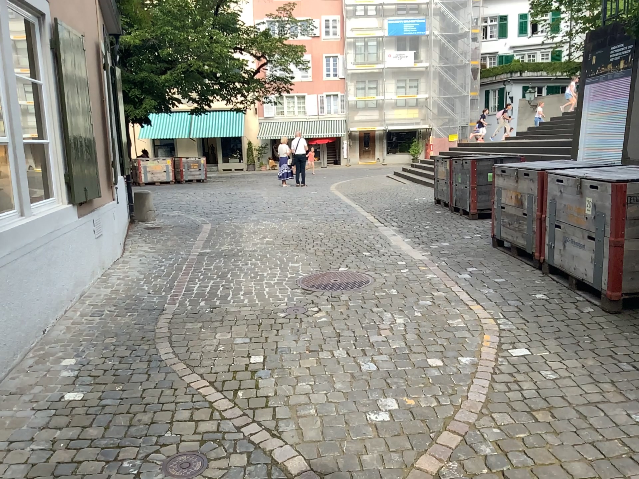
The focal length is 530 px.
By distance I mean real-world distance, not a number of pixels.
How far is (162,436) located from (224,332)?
133 cm

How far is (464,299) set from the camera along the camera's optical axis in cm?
432

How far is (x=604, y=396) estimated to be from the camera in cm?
269

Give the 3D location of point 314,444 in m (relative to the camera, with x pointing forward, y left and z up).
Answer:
(2.40, 0.00, -0.93)

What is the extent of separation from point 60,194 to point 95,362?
1725mm

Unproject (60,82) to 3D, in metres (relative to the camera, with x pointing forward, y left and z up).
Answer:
(4.31, 2.07, 1.28)

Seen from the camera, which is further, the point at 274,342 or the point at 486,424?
the point at 274,342

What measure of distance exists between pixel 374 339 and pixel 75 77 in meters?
3.41

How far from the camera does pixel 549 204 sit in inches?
185

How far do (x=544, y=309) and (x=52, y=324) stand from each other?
3.62 m

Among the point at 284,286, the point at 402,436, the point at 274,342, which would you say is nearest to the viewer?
the point at 402,436

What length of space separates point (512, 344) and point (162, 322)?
2485 mm

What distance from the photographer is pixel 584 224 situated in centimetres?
405

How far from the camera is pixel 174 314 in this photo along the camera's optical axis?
13.6 feet

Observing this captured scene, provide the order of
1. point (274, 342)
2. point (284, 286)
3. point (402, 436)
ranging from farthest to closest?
1. point (284, 286)
2. point (274, 342)
3. point (402, 436)

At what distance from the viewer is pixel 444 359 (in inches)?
127

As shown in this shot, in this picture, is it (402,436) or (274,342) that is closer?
(402,436)

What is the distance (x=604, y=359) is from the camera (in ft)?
10.2

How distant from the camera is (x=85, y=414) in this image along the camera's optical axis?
105 inches

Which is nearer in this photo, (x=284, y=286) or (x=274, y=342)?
(x=274, y=342)

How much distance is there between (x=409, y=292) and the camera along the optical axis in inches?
180

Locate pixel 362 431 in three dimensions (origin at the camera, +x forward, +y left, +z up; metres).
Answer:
(2.48, -0.22, -0.90)

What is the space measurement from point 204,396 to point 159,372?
1.49 ft
